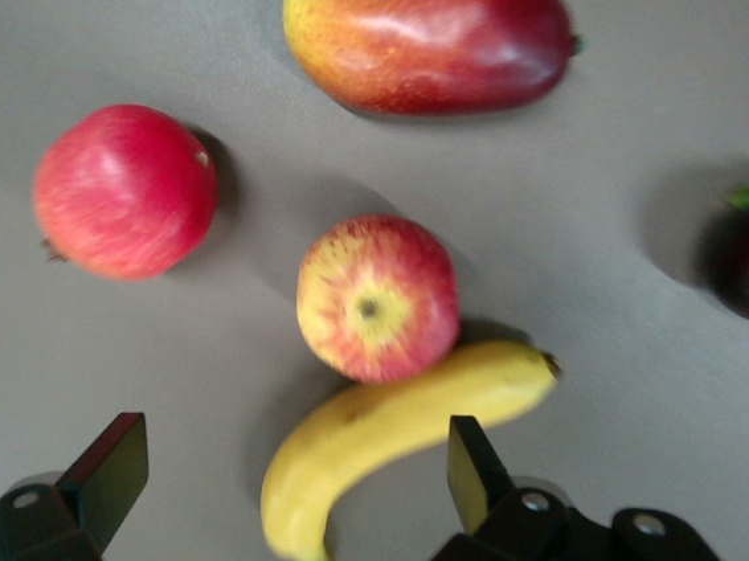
Is the red pomegranate too wide to fit between gripper fingers that open to 0.034 m? Reply YES or NO. YES
Someone wants to drag the apple to the red pomegranate. Do they drag it right or left in the picture? left
To head to the apple, should the banana move down or up in the image? up
To put the red pomegranate where the banana is, should it go right or left in the photo? right
The apple is the goal: which vertical direction on screen gets the red pomegranate there? down
